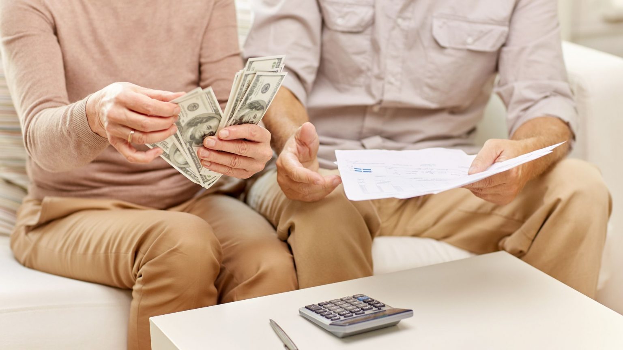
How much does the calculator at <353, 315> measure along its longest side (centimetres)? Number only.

13

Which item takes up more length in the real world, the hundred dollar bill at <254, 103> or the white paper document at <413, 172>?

white paper document

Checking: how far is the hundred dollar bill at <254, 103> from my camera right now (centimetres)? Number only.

125

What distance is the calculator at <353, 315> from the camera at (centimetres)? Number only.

111

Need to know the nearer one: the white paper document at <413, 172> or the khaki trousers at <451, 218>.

white paper document

